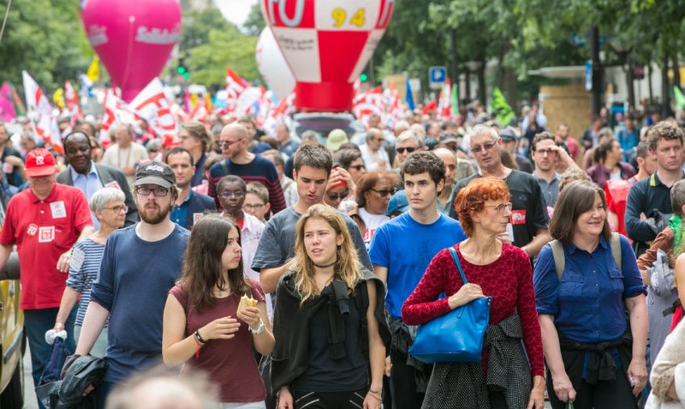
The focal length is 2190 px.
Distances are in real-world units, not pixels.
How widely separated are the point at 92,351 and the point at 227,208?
3.15 m

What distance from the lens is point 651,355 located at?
13649 millimetres

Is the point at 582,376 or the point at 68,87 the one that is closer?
the point at 582,376

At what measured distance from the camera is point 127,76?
210ft

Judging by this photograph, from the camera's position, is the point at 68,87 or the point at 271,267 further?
the point at 68,87

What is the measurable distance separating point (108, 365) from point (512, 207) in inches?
169

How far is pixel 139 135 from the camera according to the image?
3917cm

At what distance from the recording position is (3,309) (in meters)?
14.6

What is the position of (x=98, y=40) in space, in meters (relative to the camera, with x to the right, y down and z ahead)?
(-7.26, -4.86, 65.09)

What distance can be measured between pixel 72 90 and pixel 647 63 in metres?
14.1

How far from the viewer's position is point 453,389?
10.5 m

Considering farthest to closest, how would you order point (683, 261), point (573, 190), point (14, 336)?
point (14, 336)
point (573, 190)
point (683, 261)

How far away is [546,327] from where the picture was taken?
36.8ft

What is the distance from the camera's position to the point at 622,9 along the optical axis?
36.8 m

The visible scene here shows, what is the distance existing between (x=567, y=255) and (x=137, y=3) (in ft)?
180

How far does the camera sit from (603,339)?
1122 centimetres

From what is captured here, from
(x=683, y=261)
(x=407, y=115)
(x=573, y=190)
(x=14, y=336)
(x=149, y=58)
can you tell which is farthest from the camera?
(x=149, y=58)

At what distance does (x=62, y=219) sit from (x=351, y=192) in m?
2.71

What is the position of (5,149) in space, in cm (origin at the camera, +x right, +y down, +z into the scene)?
(-419, -68, 2723)

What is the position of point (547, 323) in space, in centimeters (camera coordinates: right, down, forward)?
(105, 61, 1122)

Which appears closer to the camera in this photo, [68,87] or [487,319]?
[487,319]

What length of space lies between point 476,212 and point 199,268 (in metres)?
1.38

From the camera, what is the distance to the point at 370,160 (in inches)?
1094
